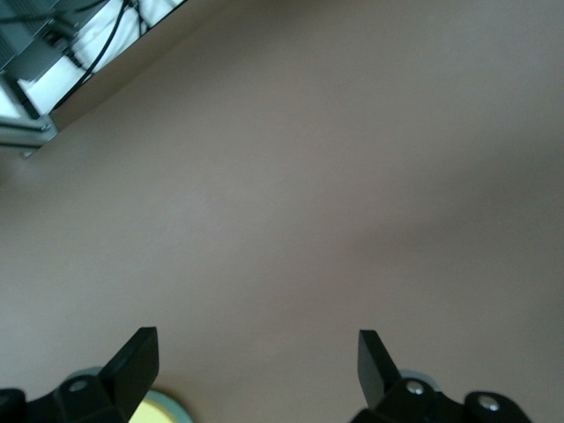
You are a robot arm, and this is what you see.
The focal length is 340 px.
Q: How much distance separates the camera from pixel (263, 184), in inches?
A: I'd say 20.4 inches.
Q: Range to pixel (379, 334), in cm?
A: It's roughly 51.5 centimetres from the lens.
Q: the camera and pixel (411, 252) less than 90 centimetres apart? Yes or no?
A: yes
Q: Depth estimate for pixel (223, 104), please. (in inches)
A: It's about 20.2 inches away.
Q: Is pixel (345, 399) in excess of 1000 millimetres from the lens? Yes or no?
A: no
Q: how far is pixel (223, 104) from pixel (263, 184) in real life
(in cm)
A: Estimated: 13.5 centimetres.
